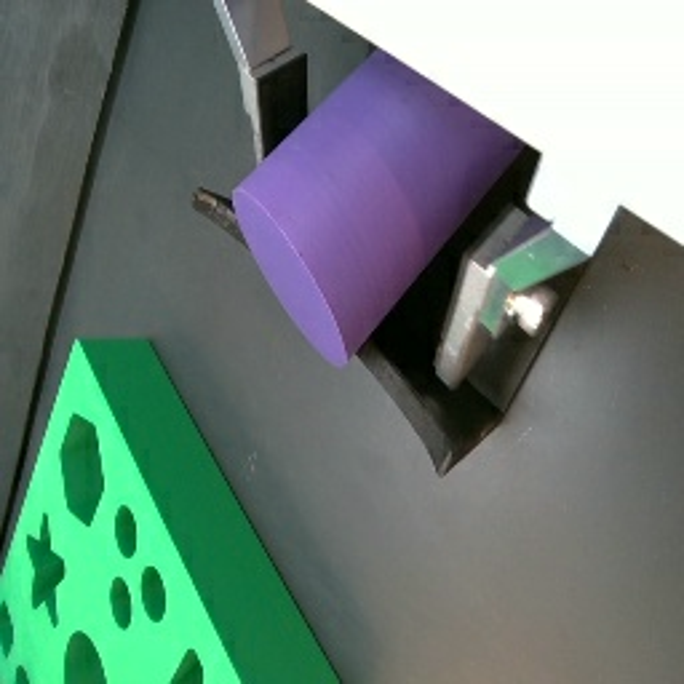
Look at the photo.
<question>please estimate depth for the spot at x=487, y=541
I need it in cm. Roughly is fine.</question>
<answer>About 18cm</answer>
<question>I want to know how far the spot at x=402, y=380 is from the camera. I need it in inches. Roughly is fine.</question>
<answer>About 5in</answer>
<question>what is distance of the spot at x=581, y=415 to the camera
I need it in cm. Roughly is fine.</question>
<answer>About 16cm</answer>
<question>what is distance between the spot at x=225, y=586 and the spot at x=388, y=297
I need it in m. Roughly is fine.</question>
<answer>About 0.15m</answer>
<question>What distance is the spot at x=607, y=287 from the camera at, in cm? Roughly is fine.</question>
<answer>About 15cm</answer>
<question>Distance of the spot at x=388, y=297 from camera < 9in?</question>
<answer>Yes</answer>
